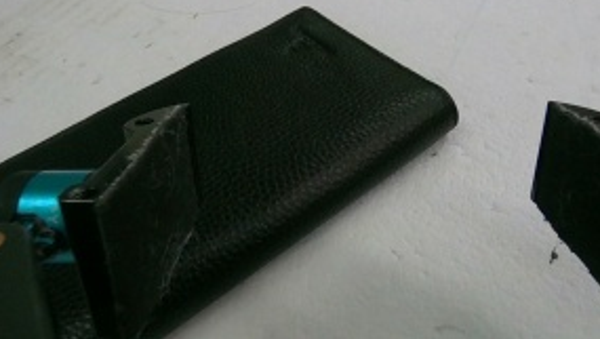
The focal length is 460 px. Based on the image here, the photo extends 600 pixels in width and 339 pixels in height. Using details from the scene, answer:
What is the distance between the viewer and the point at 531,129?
16.4 cm

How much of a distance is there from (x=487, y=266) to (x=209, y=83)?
0.395ft

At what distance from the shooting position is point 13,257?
0.064 m

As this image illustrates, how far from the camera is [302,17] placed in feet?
0.658

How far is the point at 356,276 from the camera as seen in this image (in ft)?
0.456

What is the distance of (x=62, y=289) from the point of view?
117mm

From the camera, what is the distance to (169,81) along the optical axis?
18.6cm

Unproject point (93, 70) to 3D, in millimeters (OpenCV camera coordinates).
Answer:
(-101, -49, 231)

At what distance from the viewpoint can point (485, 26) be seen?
20.8cm

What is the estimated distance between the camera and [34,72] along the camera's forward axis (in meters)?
0.237

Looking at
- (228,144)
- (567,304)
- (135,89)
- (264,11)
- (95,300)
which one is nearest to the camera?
(95,300)

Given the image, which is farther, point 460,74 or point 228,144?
point 460,74

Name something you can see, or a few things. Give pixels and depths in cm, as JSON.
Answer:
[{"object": "case", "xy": [306, 114], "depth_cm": 16.1}]

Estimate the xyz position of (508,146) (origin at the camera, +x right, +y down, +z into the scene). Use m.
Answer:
(0.076, -0.008, 0.161)

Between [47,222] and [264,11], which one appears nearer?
[47,222]

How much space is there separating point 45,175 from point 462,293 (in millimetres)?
108

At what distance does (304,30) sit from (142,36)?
0.100 metres
